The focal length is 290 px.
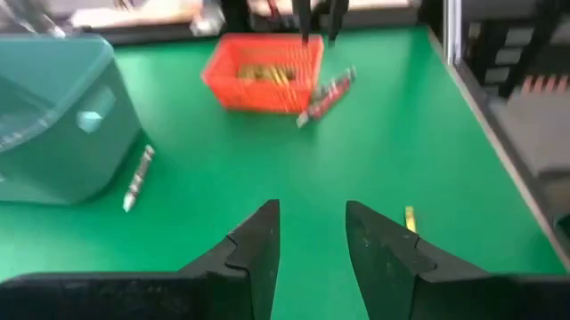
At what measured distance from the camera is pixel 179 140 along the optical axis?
39.4 cm

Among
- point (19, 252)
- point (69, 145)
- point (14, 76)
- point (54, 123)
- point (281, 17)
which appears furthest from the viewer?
point (281, 17)

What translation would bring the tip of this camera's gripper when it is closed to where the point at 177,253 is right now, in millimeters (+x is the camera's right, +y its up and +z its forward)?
(-123, -74, 184)

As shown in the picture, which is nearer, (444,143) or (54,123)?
(54,123)

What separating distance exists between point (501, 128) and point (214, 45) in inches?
18.96

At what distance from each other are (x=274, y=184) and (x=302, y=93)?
0.412 ft

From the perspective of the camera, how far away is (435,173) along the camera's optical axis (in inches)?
13.06

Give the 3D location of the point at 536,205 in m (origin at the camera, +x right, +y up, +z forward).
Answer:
(0.259, -0.045, 0.297)

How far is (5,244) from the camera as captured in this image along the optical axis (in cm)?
31.4

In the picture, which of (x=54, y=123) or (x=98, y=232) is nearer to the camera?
(x=54, y=123)

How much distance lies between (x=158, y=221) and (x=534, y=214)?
39.6 cm

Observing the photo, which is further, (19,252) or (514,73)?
(514,73)

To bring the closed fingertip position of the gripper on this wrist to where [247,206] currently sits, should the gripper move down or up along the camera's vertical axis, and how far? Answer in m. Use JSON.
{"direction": "down", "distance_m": 0.030}

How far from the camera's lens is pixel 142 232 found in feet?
1.024

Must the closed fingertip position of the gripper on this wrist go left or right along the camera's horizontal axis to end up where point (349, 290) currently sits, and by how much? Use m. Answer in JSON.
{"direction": "right", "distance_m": 0.046}

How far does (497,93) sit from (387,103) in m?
0.380

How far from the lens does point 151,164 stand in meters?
0.370

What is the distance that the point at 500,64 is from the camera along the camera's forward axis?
0.564m

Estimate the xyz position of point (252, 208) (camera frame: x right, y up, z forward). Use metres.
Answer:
(-0.039, -0.051, 0.320)

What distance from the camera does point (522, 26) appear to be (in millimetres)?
512

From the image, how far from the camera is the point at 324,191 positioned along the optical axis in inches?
12.91

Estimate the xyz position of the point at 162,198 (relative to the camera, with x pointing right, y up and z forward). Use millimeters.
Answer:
(-147, -42, 338)

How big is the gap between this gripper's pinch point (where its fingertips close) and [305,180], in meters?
0.229

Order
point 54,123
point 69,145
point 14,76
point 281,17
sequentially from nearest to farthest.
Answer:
1. point 54,123
2. point 69,145
3. point 14,76
4. point 281,17

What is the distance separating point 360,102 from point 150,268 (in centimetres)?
33.5

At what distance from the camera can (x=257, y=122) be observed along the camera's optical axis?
40.5 centimetres

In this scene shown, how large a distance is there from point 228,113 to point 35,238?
0.885 ft
